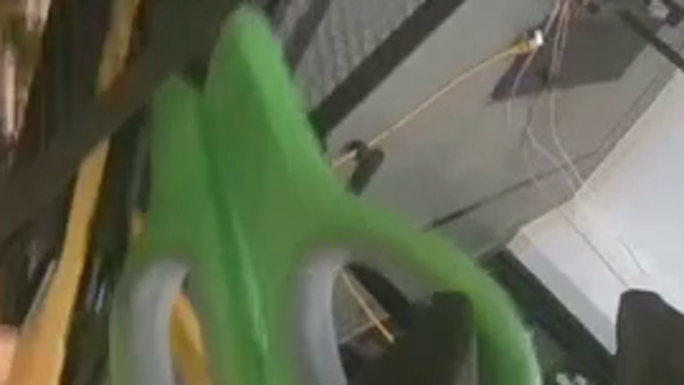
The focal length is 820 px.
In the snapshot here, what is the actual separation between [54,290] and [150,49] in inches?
1.62

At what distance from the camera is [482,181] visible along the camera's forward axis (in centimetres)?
384.8

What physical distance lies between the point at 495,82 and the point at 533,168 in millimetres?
1267

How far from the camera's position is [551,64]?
320.8cm

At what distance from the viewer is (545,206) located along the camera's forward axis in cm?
481.2

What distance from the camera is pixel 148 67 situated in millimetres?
128

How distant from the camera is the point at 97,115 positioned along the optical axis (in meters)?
0.130

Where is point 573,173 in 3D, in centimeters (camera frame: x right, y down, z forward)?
(135.9, -11.3, 467.2)

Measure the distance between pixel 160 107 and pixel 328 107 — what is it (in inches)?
1.75

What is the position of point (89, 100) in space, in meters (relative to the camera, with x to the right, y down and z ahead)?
(-0.039, -0.015, 0.135)

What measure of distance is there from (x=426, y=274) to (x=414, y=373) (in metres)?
0.025

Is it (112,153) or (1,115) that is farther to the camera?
(1,115)

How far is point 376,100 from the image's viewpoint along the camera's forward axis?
2473mm

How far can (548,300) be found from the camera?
192.65 inches

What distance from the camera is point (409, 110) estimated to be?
267.8cm

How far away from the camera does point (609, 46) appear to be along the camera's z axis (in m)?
3.431

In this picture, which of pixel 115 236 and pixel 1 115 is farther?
pixel 1 115

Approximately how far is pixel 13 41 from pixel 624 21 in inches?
136.55

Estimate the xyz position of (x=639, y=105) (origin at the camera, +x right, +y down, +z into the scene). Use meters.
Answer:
(1.628, -0.480, 4.318)
